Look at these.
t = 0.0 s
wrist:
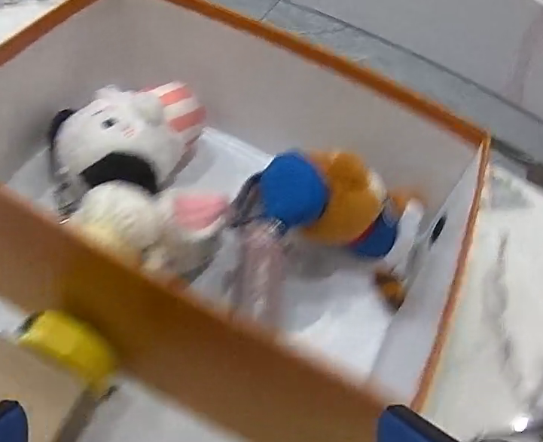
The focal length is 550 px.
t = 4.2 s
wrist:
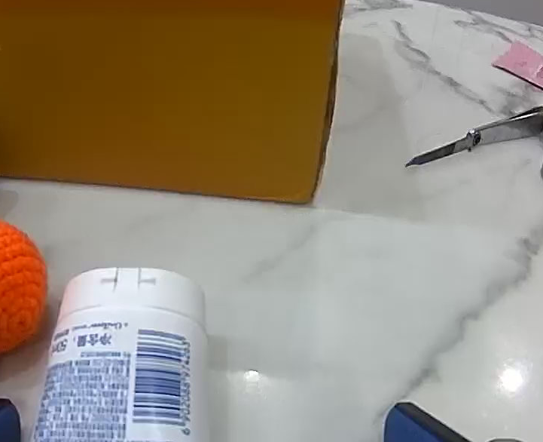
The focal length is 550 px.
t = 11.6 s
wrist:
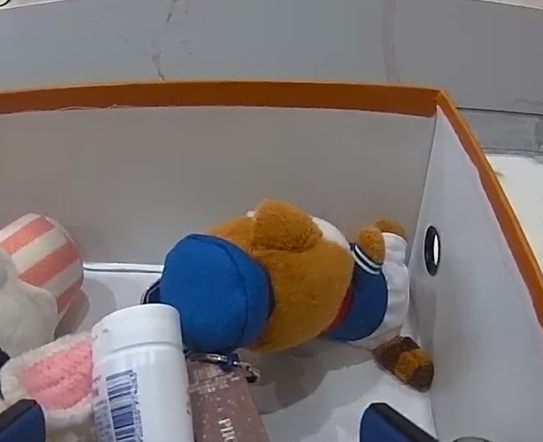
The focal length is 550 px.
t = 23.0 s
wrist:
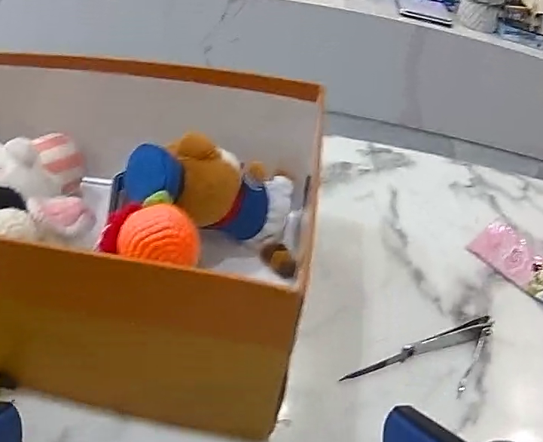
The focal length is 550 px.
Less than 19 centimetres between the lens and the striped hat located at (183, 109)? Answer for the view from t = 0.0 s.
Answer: No
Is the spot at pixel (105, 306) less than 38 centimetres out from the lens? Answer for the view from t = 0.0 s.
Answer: Yes
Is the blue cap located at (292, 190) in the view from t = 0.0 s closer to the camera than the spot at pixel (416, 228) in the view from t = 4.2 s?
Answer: No
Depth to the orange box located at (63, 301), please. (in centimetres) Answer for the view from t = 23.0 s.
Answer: About 23.7 centimetres
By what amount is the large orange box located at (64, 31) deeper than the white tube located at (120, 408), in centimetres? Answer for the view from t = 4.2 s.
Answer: About 6.5 centimetres
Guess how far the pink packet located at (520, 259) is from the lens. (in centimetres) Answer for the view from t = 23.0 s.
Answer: About 43.9 centimetres
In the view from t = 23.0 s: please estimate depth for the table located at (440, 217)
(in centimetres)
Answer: About 47.9 centimetres
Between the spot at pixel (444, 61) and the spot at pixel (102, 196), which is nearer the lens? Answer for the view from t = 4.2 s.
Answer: The spot at pixel (102, 196)
